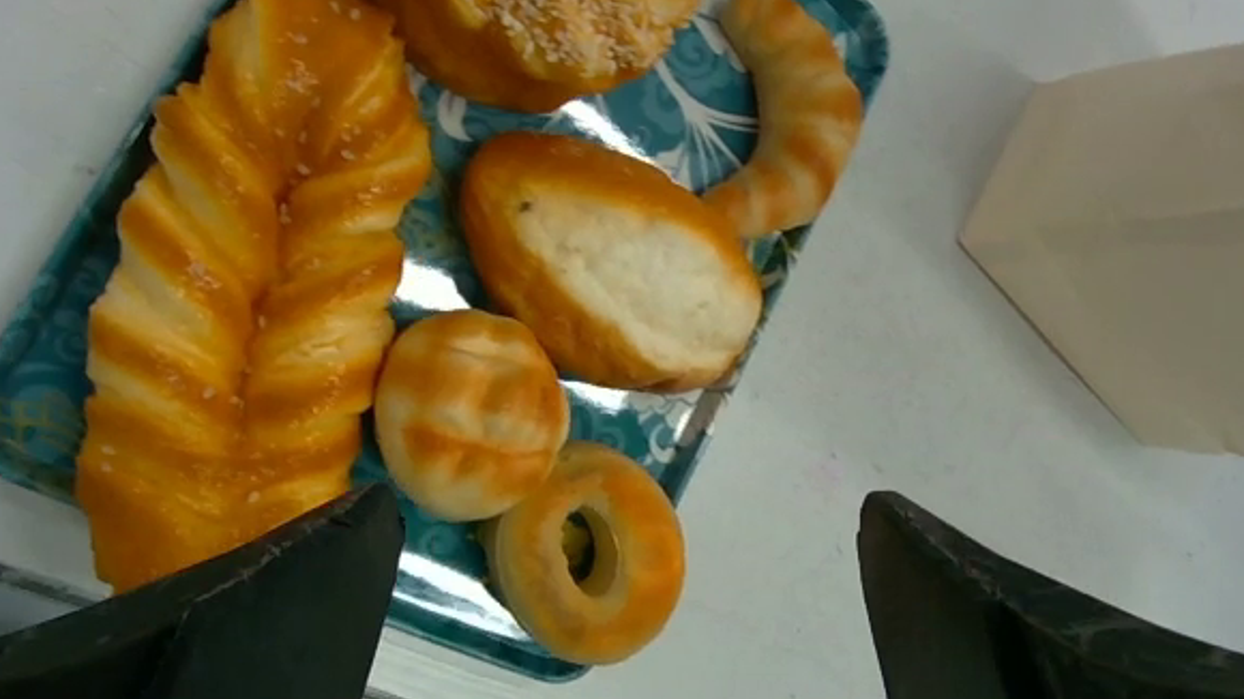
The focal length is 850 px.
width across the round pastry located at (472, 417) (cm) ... 7.2
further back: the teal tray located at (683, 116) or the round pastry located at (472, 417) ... teal tray
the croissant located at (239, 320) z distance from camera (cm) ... 28.8
